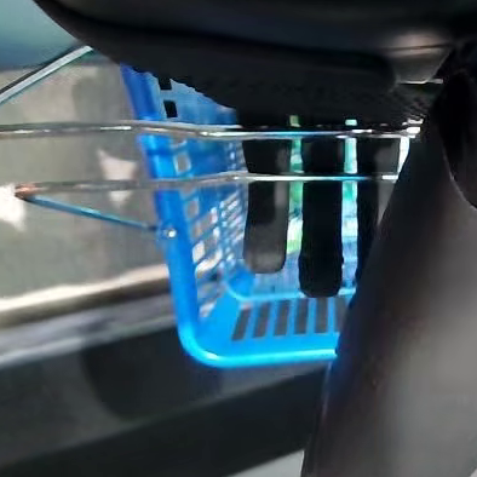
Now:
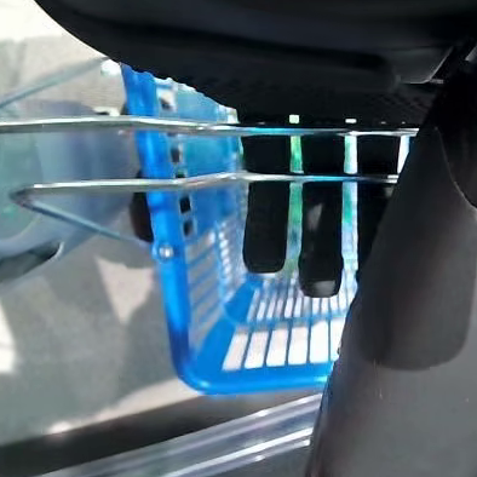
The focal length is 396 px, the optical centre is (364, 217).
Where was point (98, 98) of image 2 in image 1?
out of view
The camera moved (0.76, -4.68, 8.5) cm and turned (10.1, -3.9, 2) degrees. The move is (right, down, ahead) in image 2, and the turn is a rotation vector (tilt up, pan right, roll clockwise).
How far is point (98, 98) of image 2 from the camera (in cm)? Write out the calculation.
Same point in image 1: out of view, so can't triangulate
Estimated depth ≈ 48.7 cm
